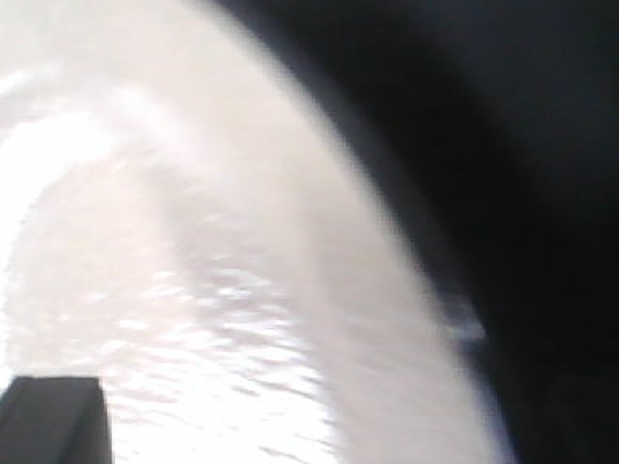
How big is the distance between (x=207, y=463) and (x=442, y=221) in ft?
0.282

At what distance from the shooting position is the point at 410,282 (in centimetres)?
10.8

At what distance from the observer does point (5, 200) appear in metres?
0.206

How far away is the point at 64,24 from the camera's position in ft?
0.505

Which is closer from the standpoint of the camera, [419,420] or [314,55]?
[419,420]

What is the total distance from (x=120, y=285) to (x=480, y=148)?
0.099 m

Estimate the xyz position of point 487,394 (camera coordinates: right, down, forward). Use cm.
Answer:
(2.7, 2.4, 11.8)

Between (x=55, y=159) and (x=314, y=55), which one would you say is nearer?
(x=314, y=55)

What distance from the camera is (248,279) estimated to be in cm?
15.4

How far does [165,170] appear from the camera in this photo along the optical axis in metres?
0.161

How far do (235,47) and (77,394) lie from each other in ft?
0.187

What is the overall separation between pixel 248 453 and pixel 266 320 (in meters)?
0.037

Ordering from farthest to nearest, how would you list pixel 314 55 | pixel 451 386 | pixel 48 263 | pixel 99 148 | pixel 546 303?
pixel 48 263 → pixel 99 148 → pixel 314 55 → pixel 546 303 → pixel 451 386

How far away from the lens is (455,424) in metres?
0.112

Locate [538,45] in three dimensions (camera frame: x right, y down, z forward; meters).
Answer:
(0.036, -0.029, 0.124)

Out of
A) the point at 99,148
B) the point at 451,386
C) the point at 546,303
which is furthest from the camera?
the point at 99,148

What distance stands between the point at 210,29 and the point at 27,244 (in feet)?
0.353

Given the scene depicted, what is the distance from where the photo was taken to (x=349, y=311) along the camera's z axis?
125 millimetres

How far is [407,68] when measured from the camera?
0.140 meters

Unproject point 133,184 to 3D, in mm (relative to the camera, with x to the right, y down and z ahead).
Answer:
(-38, -10, 174)

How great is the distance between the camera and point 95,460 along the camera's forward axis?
0.322 feet
